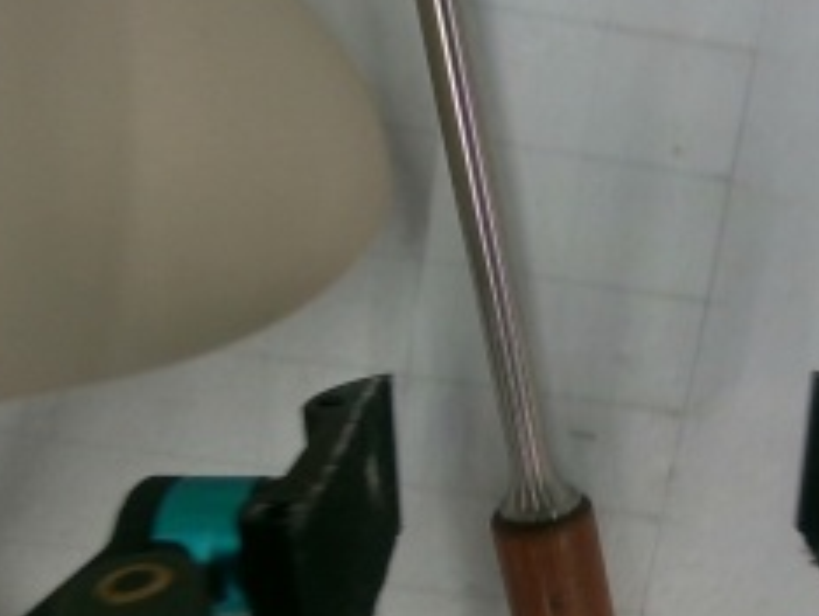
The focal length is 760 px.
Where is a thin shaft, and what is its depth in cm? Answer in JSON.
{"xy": [540, 498], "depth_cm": 12.6}
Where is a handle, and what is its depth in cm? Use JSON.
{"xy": [551, 551], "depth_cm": 12.0}
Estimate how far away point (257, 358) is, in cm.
12.8
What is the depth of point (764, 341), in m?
0.13
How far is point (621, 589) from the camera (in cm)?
14.2
